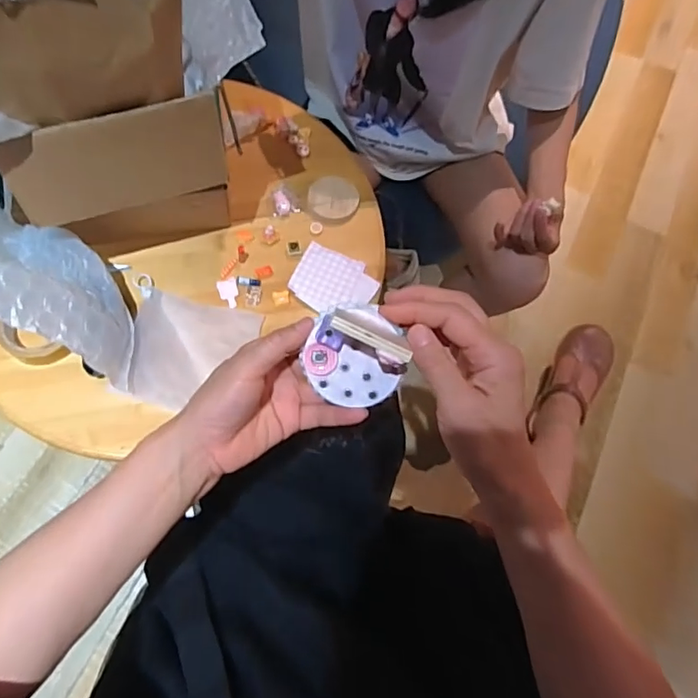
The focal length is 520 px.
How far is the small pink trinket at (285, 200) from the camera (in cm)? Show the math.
Edges: (283, 184), (283, 216)
Physical span: about 4.4 cm
Span in the image = 216 - 184 = 32 px
Depth = focal length * physical span / span in the image = 520 * 4.4 / 32 = 71.5 cm
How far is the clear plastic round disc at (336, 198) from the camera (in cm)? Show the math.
Edges: (307, 198), (360, 198)
Physical span: about 7.2 cm
Span in the image = 360 - 307 = 53 px
Depth = focal length * physical span / span in the image = 520 * 7.2 / 53 = 70.6 cm
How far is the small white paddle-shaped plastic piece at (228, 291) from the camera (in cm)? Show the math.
Edges: (229, 277), (229, 308)
Physical span: about 3.9 cm
Span in the image = 308 - 277 = 31 px
Depth = focal length * physical span / span in the image = 520 * 3.9 / 31 = 65.4 cm
